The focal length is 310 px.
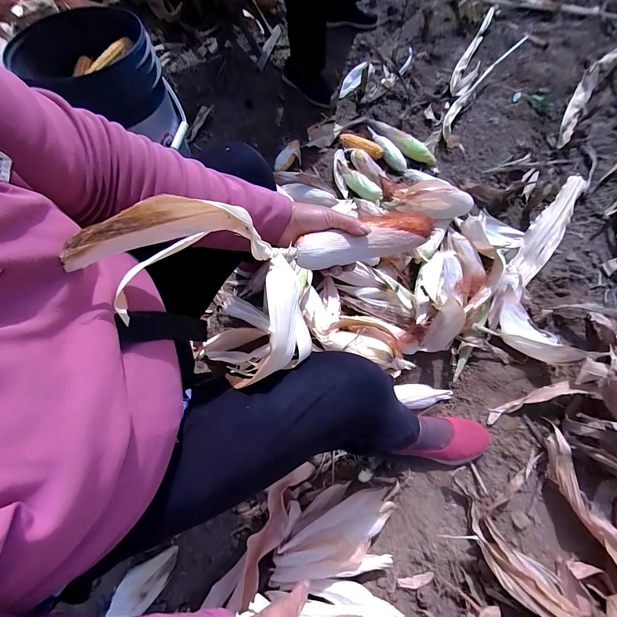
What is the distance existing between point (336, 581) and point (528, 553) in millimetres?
403

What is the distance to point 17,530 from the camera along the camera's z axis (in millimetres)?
160

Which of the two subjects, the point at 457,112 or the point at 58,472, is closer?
the point at 58,472

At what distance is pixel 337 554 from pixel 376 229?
59.7 cm

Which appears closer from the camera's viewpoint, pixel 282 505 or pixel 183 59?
pixel 282 505

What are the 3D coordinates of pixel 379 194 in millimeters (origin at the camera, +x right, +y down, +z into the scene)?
(215, -343, 919)

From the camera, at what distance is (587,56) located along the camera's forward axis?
1.240m

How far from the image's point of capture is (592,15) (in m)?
1.375

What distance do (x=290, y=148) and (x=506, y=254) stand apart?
2.538ft

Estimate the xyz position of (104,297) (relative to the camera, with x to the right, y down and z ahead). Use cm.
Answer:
(-17.8, -1.0, 26.6)

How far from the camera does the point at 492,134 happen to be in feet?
3.609

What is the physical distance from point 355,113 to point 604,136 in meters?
0.964

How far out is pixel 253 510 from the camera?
67.9 centimetres

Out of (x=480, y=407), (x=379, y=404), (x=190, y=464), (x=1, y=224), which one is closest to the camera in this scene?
(x=1, y=224)

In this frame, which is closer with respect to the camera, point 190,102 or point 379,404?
point 379,404

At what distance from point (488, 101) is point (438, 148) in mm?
386

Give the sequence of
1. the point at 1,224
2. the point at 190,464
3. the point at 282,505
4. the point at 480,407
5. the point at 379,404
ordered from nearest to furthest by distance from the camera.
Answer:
the point at 1,224 → the point at 190,464 → the point at 379,404 → the point at 282,505 → the point at 480,407

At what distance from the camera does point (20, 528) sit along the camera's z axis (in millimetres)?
161

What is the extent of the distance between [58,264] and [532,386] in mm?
934

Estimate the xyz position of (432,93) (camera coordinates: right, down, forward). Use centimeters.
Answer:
(51.0, -88.8, 126.0)

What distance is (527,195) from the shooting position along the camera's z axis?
1020 millimetres

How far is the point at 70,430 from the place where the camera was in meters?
0.190

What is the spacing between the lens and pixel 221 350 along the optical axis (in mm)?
757
